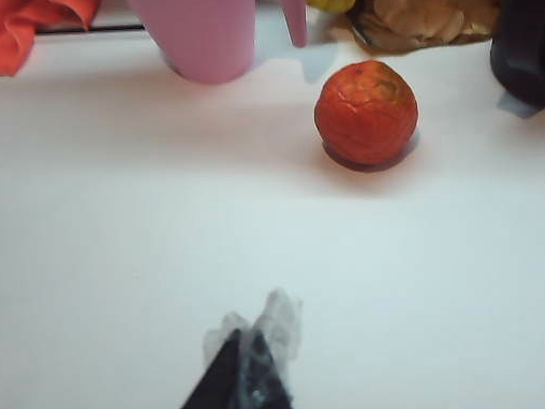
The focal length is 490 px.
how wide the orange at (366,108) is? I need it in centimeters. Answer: 7.1 centimeters
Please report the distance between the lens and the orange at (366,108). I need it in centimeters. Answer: 32.7 centimeters
